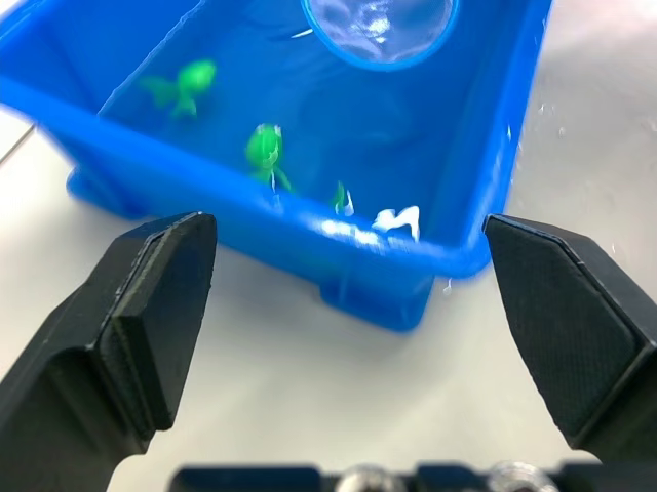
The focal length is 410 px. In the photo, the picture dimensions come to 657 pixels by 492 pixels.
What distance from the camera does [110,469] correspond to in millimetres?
62

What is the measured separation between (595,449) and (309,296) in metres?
0.137

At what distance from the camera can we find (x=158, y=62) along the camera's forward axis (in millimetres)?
210

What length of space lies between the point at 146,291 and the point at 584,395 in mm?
72

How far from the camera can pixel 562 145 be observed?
25.7 centimetres

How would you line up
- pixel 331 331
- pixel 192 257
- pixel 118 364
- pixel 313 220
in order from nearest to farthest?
pixel 118 364, pixel 192 257, pixel 313 220, pixel 331 331

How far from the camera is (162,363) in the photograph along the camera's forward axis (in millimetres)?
64

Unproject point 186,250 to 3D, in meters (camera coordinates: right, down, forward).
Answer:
(-0.027, 0.001, 0.075)

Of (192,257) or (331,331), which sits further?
(331,331)

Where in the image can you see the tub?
(308, 232)

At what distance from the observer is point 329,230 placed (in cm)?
12.4

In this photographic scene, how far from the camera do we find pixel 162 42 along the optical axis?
209 mm

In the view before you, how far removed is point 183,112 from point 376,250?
0.156 m

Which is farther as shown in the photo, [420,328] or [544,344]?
[420,328]

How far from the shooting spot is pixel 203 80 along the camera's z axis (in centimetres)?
22.1

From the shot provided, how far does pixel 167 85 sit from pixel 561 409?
0.226 meters

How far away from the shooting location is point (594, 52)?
30.3cm

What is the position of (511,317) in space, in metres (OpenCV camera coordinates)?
(0.040, 0.016, 0.087)
